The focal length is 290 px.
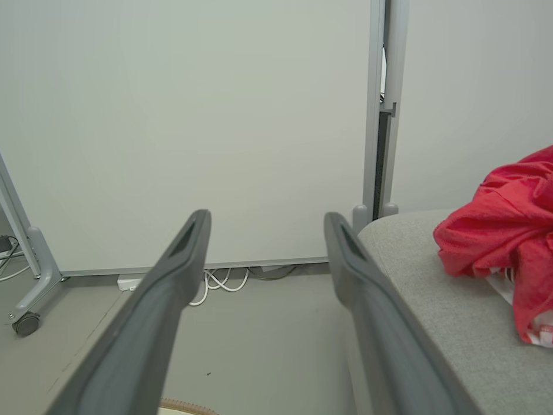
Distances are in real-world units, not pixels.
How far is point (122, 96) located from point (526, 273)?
0.787m

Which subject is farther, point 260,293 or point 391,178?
point 260,293

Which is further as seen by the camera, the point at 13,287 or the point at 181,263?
the point at 13,287

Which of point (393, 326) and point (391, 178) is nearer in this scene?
point (393, 326)

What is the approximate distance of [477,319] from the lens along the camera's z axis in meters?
0.278

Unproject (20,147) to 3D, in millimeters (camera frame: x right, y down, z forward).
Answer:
(-674, -159, 721)

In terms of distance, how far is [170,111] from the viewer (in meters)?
0.682

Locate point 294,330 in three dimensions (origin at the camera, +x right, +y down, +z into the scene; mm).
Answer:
(43, 310, 724)

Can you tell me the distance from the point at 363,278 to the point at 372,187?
728 millimetres

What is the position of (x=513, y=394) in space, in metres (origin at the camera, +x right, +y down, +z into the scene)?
(0.181, 0.143, 0.214)

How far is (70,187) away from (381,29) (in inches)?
34.18

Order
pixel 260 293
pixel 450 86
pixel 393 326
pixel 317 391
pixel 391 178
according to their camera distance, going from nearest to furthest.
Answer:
pixel 393 326 < pixel 317 391 < pixel 450 86 < pixel 391 178 < pixel 260 293

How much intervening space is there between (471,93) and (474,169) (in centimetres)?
19.1

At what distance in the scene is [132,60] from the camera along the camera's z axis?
63.5 cm

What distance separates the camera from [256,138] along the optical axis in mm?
708

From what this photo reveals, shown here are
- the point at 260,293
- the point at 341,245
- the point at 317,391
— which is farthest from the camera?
the point at 260,293

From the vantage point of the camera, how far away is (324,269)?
927 mm

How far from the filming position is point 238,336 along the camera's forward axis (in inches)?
28.29

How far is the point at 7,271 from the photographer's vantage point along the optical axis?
41.22 inches

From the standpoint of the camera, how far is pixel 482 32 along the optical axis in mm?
596

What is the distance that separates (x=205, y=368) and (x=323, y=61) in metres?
0.736

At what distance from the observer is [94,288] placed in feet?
3.029

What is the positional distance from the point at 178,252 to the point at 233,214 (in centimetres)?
71.5
